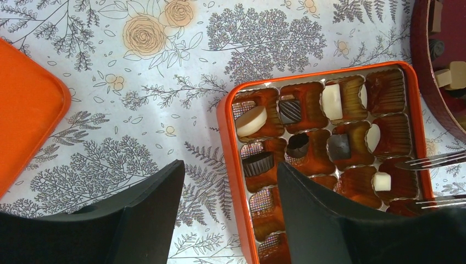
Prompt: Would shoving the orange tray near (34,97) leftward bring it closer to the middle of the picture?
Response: no

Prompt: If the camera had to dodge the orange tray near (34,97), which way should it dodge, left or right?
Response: right

